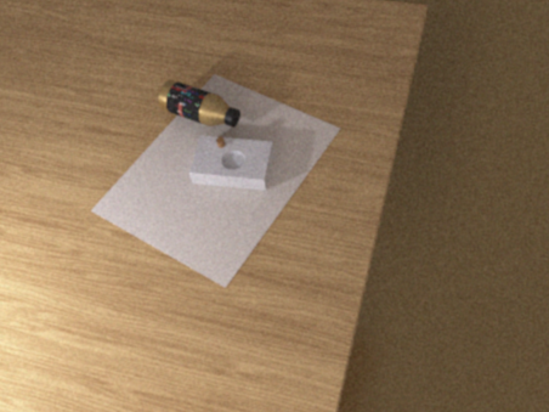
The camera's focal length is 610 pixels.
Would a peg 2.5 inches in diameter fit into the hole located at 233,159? no
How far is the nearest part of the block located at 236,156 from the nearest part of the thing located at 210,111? 1.1 inches
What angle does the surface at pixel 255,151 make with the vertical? 90 deg
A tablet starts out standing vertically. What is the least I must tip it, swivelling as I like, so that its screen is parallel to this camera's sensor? 57 deg
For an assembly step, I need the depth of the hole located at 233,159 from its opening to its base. 0.3 inches
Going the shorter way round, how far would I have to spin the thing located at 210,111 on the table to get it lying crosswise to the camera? 27 deg
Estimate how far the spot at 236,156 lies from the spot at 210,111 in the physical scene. 3.4 inches
